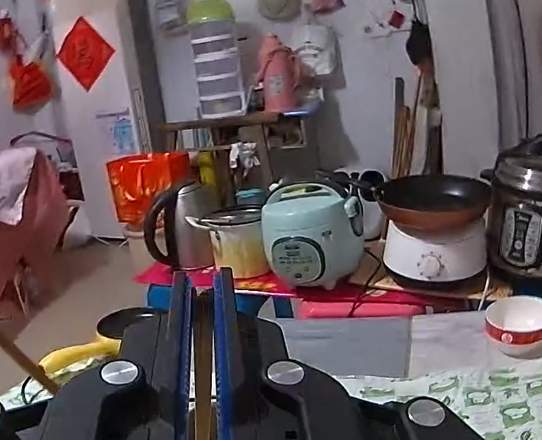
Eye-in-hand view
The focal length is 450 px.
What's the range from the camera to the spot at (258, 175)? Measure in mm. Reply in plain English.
The camera is separated from the spot at (258, 175) by 2160 millimetres.
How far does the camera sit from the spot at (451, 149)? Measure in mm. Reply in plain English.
The distance from the camera to the spot at (451, 149) is 2143 millimetres.
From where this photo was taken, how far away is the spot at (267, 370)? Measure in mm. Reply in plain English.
Looking through the camera, the spot at (267, 370) is about 83 millimetres away.
